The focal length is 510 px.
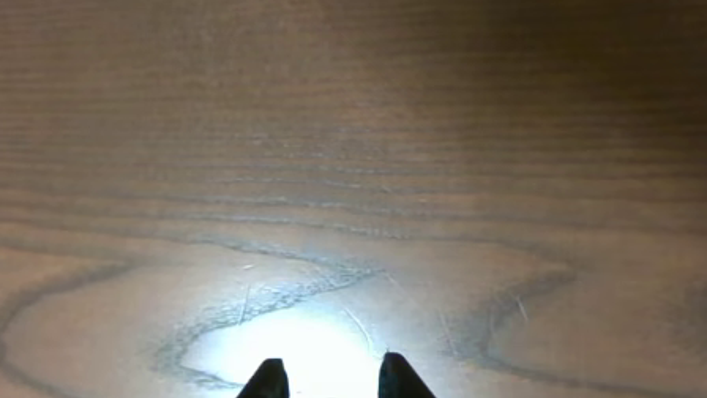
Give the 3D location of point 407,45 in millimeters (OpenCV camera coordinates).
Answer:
(22, -64, 216)

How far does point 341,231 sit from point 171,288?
84mm

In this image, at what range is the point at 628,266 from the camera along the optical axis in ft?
0.706

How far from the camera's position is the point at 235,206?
22.8cm

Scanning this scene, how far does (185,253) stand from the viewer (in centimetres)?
23.1

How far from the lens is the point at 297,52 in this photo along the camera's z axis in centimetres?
22.0

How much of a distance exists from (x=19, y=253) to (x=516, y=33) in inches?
9.75

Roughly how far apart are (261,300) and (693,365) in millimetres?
185

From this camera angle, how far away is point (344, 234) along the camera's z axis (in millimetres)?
224

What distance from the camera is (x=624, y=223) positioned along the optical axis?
0.703 feet

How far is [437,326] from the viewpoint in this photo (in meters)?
0.224

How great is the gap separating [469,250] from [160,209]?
139mm

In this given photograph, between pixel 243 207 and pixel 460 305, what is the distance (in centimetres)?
10.4

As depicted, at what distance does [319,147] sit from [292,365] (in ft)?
0.326

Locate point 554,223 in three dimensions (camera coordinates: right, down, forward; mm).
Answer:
(83, 10, 217)

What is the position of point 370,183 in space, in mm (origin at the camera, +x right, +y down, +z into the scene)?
(7, -6, 222)

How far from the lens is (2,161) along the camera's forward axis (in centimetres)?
23.6

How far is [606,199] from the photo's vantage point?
0.214 meters
